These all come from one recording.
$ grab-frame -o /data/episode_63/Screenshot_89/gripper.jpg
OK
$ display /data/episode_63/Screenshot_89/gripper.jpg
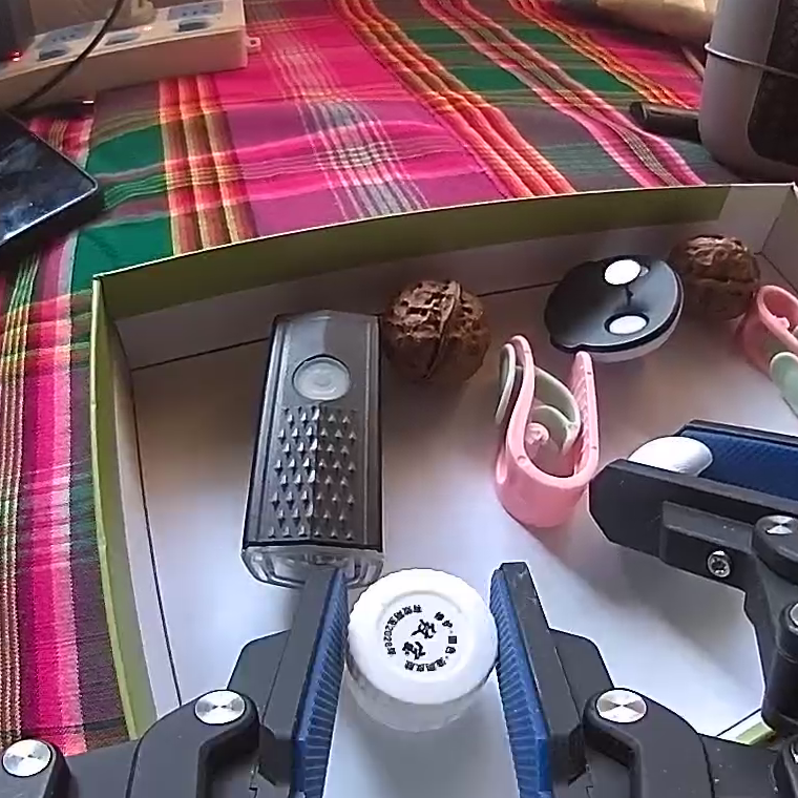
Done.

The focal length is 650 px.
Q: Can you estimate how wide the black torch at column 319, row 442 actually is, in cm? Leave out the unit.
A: 2.6
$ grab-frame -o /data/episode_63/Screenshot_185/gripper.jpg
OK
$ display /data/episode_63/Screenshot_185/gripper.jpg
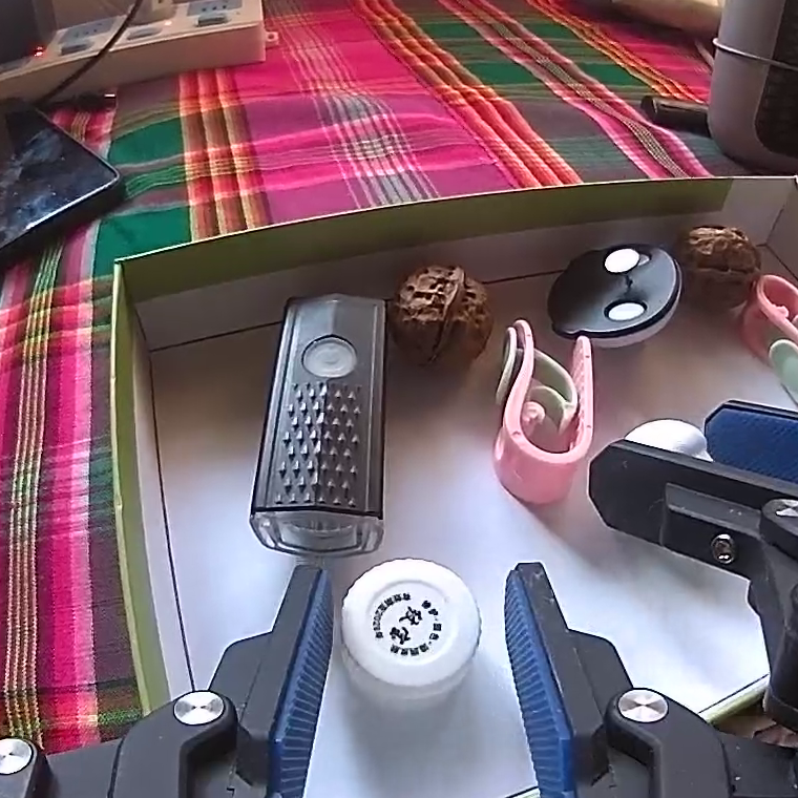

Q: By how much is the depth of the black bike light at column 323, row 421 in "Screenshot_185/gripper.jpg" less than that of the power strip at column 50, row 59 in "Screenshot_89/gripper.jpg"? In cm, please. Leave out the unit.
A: 13.7
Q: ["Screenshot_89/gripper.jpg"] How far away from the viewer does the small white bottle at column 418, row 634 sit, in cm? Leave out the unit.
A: 10.8
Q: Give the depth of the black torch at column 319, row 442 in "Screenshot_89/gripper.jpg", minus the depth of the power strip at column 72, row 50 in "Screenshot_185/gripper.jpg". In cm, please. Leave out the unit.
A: -15.6
